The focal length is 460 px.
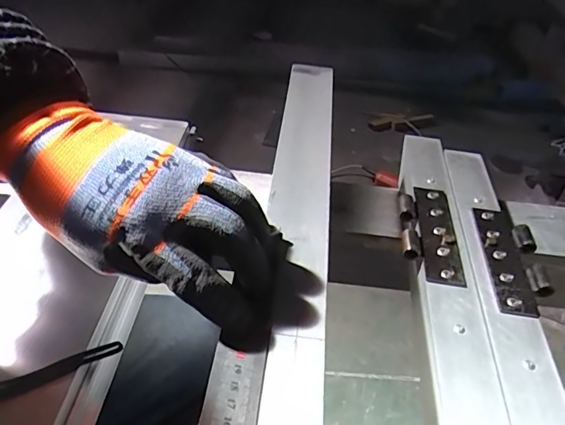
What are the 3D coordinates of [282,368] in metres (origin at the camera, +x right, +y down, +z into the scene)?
(0.000, 0.089, 0.265)

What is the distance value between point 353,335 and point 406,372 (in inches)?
5.49

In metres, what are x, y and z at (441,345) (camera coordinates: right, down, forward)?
(0.139, 0.116, 0.403)

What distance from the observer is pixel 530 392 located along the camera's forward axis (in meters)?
0.375

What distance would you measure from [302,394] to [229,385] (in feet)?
0.134

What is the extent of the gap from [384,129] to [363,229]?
4.339 feet

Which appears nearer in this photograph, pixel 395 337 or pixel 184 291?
pixel 184 291

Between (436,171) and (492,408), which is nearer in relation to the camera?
(492,408)

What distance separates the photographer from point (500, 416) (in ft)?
1.183

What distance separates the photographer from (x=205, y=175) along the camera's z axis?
272 mm

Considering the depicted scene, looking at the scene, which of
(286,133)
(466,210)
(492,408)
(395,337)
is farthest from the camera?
(395,337)

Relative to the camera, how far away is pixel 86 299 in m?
0.409

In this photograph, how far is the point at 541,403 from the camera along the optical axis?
36.7cm

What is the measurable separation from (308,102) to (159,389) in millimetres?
333

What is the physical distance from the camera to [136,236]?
241 millimetres

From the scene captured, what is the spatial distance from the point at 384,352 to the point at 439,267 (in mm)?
664

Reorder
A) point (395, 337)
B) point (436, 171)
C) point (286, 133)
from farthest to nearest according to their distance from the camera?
point (395, 337)
point (436, 171)
point (286, 133)

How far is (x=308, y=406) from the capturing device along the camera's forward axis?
0.251 meters

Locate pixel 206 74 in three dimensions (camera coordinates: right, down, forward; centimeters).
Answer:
(-28.1, -50.9, 171.0)

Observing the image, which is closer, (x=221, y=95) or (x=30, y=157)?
(x=30, y=157)

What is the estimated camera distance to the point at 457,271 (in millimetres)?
461

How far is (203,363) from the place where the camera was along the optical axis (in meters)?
0.481

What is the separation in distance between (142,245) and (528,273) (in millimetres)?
396
